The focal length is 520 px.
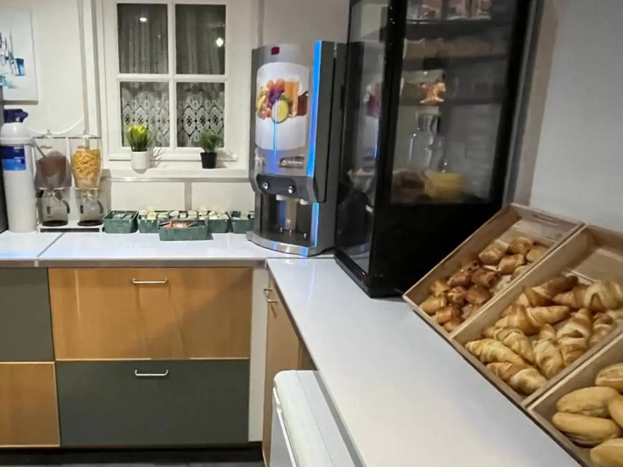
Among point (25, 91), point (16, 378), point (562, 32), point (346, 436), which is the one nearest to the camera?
point (346, 436)

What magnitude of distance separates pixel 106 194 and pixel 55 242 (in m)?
0.50

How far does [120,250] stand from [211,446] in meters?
0.94

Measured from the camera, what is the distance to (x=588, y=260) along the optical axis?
133cm

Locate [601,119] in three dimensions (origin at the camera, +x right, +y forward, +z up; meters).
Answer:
(0.65, 1.38, 0.26)

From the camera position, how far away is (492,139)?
167 centimetres

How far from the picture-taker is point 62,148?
228cm

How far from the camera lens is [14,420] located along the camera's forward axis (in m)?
1.85

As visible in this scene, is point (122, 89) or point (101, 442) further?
point (122, 89)

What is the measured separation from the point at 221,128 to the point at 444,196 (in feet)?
4.22

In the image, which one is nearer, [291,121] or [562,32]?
[562,32]

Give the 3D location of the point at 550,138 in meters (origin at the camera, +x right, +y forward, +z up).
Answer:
(0.60, 1.54, 0.25)

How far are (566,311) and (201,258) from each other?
1149mm

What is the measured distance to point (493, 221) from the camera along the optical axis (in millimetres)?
1599

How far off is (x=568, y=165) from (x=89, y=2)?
1982 millimetres

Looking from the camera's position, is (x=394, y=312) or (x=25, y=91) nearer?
(x=394, y=312)

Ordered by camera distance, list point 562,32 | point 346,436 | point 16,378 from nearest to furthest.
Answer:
point 346,436, point 562,32, point 16,378

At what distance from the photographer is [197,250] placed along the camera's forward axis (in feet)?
6.40

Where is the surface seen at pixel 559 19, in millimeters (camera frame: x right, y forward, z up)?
(606, 1510, 549)

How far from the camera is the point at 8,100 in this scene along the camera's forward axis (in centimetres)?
217

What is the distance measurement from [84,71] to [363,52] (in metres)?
1.29

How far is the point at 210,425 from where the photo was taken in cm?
205

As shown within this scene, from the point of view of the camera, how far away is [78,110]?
7.43ft
